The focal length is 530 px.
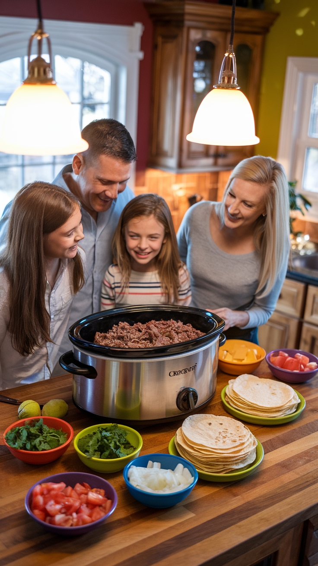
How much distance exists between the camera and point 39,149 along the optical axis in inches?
44.9

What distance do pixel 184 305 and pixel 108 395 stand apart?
0.79 meters

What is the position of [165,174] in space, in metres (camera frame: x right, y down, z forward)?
(0.05, -0.84, 4.08)

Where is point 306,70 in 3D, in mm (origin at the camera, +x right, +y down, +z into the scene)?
(1065, -1534, 3832)

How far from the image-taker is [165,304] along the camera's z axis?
197 cm

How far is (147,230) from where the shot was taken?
1.99 m

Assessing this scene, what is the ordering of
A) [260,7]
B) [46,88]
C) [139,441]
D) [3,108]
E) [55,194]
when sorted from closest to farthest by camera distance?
[46,88] → [139,441] → [55,194] → [3,108] → [260,7]

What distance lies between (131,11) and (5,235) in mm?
2511

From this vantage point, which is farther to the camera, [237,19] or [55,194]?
[237,19]

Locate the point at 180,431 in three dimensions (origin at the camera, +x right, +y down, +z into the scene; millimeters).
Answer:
(58, 403, 1446)

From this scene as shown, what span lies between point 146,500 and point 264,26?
377cm

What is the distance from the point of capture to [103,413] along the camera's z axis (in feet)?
4.80

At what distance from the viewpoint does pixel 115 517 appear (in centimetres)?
119

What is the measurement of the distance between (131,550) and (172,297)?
112 cm

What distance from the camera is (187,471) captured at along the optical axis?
49.8 inches

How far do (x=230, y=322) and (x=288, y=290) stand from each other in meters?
1.57

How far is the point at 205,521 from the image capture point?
1189 mm

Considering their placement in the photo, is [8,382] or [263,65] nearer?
[8,382]

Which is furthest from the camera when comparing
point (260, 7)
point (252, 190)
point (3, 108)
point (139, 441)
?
point (260, 7)

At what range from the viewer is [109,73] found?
3689 millimetres

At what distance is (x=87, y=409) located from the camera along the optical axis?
1490 mm

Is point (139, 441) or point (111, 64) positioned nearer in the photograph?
point (139, 441)

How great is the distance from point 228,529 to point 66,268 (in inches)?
40.4
